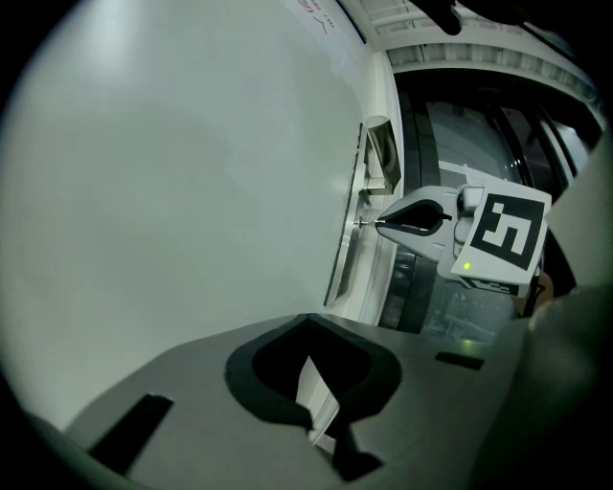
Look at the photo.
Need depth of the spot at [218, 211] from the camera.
78 millimetres
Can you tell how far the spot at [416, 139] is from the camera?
513 millimetres
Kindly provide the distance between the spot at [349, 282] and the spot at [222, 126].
251 millimetres
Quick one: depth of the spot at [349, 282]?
236 millimetres
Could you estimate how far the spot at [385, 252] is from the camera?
290 millimetres
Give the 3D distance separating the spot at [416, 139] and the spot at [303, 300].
864 millimetres
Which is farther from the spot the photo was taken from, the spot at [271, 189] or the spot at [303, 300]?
The spot at [303, 300]
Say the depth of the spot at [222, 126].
67 millimetres
